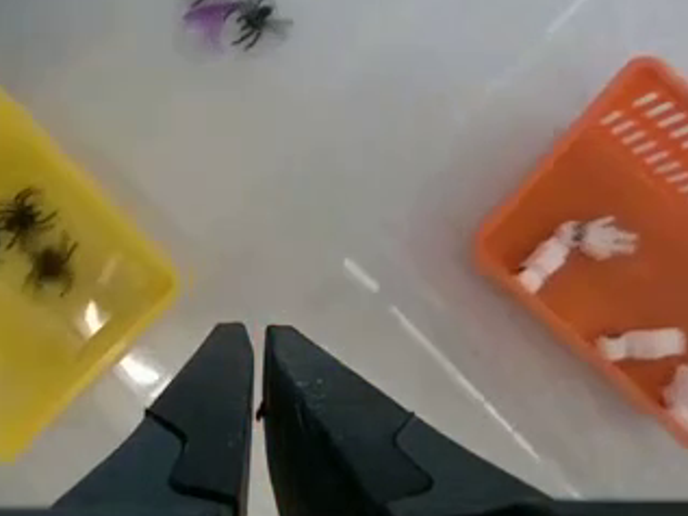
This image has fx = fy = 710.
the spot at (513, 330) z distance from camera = 14.6 inches
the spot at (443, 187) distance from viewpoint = 14.4 inches
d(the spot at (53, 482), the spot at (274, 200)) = 7.1 inches
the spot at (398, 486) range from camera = 2.5 inches
